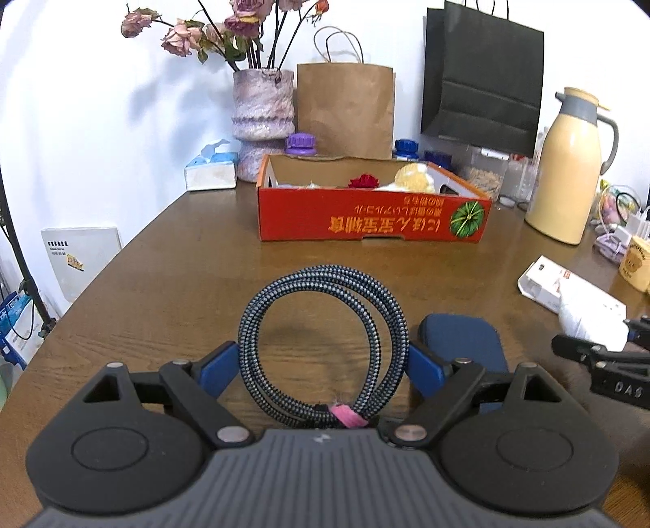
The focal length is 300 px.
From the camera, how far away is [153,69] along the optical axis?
53.8 centimetres

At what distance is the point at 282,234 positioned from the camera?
14.62 inches

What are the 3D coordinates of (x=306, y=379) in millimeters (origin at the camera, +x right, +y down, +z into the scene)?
(-12, 76, 203)

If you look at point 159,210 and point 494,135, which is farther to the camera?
point 159,210

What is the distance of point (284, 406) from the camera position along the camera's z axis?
0.422 feet

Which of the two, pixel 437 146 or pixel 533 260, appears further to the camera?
pixel 437 146

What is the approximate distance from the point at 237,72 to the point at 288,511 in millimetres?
628

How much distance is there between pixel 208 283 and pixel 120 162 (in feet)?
2.152

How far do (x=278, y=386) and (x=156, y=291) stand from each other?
17.2 cm

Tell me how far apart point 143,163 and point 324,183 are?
0.509 m

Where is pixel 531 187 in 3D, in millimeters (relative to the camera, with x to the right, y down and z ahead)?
(569, -230, 663)

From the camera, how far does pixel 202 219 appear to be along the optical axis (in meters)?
0.433

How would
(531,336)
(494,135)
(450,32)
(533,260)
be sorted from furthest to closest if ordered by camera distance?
(494,135) > (450,32) > (533,260) > (531,336)

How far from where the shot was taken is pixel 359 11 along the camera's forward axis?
48.5 cm

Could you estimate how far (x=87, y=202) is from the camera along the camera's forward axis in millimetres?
715

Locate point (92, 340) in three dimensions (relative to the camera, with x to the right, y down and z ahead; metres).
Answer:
(-0.206, 0.062, 0.208)

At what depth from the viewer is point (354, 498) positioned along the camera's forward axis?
4.1 centimetres

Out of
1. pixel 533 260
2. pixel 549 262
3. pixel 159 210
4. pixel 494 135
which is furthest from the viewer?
pixel 159 210

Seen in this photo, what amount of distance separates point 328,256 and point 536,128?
579 millimetres

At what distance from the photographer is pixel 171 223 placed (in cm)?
41.9

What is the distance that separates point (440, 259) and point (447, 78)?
0.398 m

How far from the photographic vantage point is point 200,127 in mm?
633

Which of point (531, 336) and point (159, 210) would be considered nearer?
point (531, 336)
